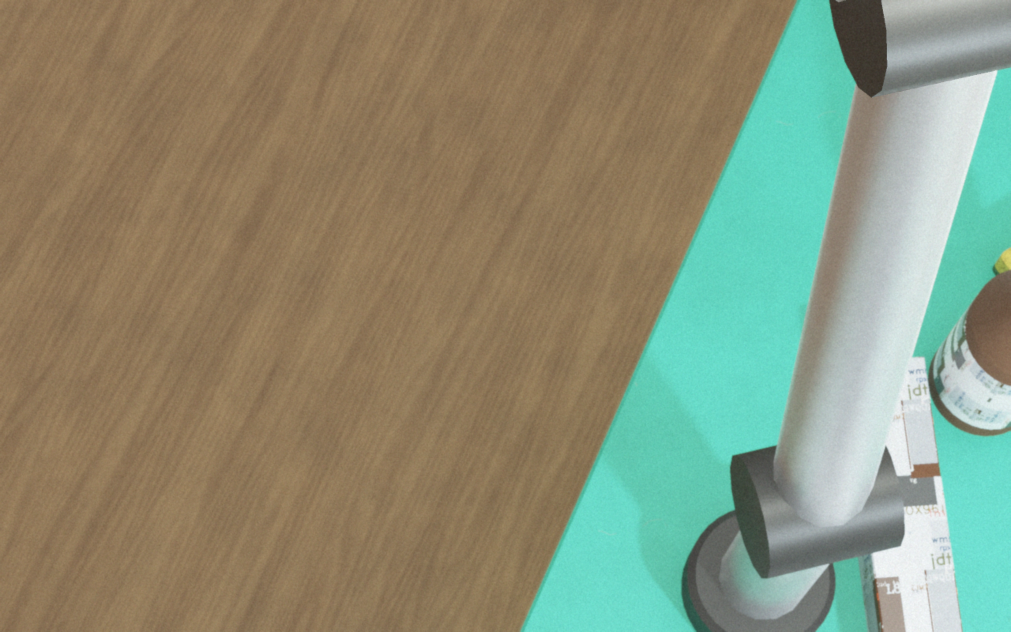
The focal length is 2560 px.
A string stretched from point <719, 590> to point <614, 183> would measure 3.5 ft.
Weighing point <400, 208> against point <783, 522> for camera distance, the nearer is point <783, 522>.
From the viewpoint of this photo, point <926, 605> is 4.5 ft away.
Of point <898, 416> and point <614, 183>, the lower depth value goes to point <898, 416>.
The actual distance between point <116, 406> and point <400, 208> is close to 1.0 ft.
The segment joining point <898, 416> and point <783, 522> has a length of 0.8 ft.
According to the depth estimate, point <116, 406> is 7.5 ft from the camera.
